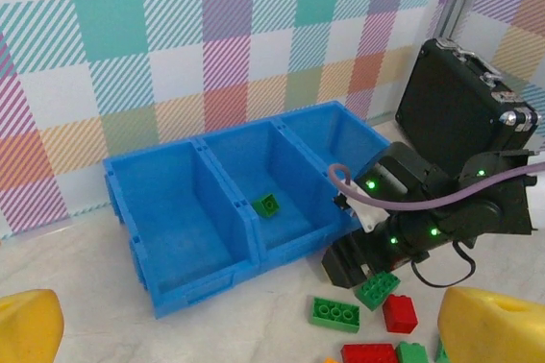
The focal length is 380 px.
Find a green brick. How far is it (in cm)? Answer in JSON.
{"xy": [330, 314], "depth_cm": 51.0}
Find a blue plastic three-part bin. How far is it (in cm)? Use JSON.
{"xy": [182, 195], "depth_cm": 68.0}
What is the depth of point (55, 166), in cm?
58.7
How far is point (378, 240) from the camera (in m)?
0.48
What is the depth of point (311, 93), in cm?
78.6
